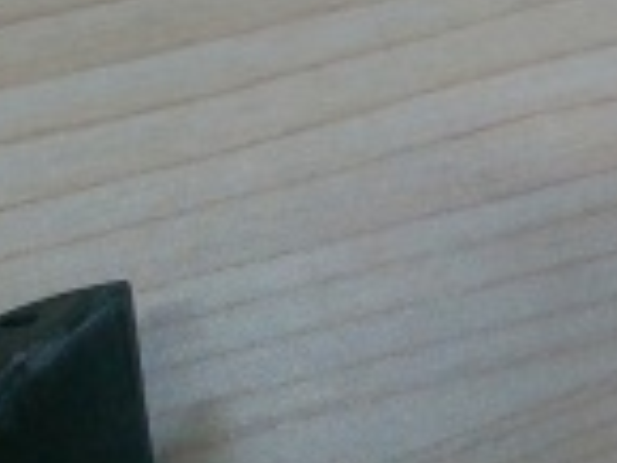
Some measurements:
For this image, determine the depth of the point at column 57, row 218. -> 11.9 centimetres.
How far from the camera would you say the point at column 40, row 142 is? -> 12.5 centimetres.
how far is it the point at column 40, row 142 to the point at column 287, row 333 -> 4.2 centimetres.
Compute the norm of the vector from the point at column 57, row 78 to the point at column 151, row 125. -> 1.5 centimetres.
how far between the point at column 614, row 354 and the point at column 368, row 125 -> 4.3 centimetres.
